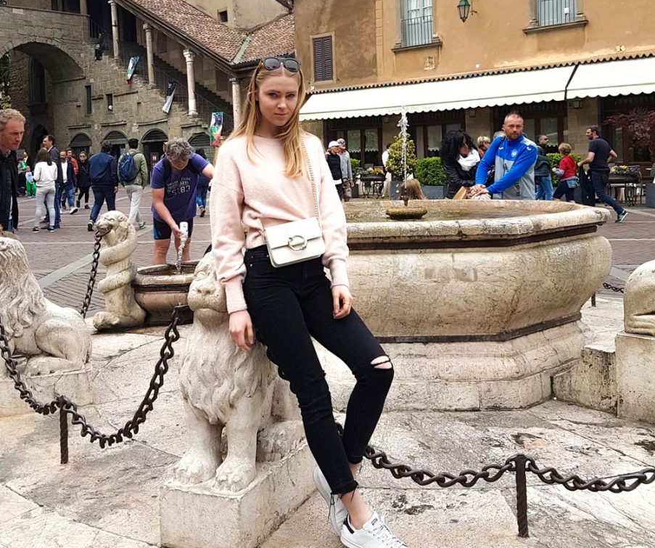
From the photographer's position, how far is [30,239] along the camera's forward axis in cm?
1571

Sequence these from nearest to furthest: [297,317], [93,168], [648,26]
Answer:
[297,317] → [93,168] → [648,26]

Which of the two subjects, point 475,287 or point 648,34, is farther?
point 648,34

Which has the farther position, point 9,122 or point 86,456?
point 9,122

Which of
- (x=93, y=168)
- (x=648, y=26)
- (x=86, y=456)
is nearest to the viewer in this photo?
(x=86, y=456)

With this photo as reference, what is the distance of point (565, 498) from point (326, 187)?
1.68 metres

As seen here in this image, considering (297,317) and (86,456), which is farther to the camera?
(86,456)

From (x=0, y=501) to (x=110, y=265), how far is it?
12.3 feet

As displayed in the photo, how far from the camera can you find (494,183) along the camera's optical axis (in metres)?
7.57

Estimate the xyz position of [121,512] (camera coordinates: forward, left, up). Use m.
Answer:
(3.50, 0.87, -1.01)

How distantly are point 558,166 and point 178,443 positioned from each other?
16.5 m

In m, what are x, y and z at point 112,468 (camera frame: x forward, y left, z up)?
(4.03, 1.05, -0.94)

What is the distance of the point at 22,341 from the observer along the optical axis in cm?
490

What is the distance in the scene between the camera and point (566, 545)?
3.08 metres

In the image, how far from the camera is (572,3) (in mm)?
23927

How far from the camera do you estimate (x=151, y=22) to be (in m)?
35.2

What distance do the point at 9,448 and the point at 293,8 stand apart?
28.0 m

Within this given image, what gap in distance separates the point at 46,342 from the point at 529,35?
73.3 feet

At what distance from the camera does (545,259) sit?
4.77 metres

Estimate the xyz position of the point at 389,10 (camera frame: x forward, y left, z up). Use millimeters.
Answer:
(27550, -2073, 8749)

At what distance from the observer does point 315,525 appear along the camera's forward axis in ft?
11.0

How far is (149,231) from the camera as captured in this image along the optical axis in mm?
16441

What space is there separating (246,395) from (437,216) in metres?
4.26
